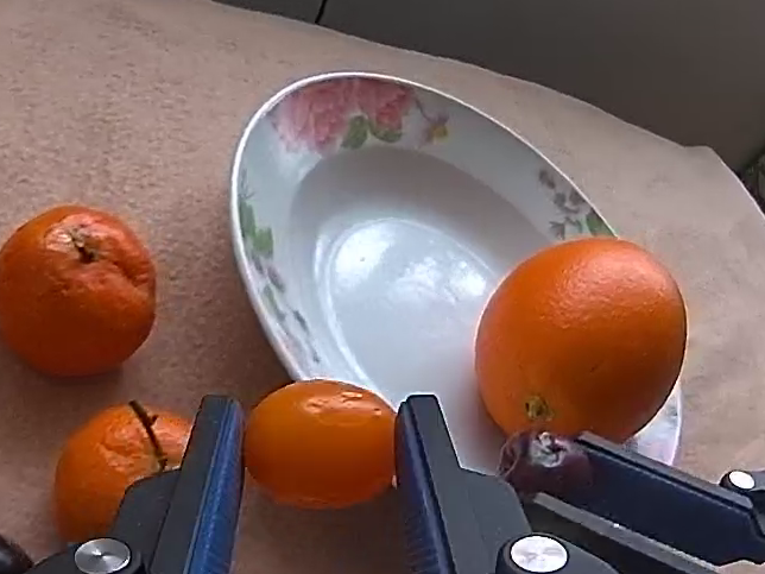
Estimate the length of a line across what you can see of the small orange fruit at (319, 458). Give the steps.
Actual size ≈ 2.3 cm
Edge pixels: (318, 380), (321, 508)
Size in the image = sqrt((321 - 318)^2 + (508 - 380)^2) = 128 px
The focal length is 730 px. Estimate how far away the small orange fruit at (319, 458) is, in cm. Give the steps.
Depth = focal length * actual size / size in the image = 730 * 2.3 / 128 = 13.1 cm
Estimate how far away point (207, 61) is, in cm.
28.3
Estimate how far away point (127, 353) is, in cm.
16.9
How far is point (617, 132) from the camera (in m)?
0.449
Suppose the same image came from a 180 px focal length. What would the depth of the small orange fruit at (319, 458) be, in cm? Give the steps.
Depth = focal length * actual size / size in the image = 180 * 2.3 / 128 = 3.2 cm
